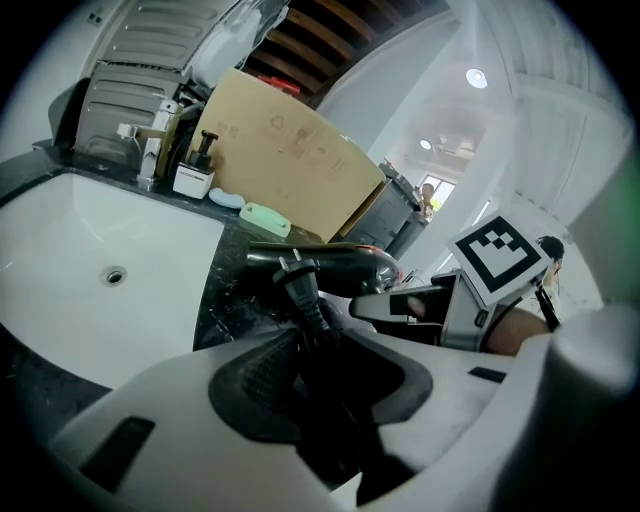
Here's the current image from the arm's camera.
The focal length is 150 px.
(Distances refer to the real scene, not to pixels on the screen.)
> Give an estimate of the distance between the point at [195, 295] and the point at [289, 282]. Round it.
11 centimetres.
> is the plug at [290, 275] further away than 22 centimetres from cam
No.
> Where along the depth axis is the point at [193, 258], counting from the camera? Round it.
16 centimetres.
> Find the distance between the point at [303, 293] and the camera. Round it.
11 centimetres.
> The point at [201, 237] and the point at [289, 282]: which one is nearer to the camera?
The point at [289, 282].
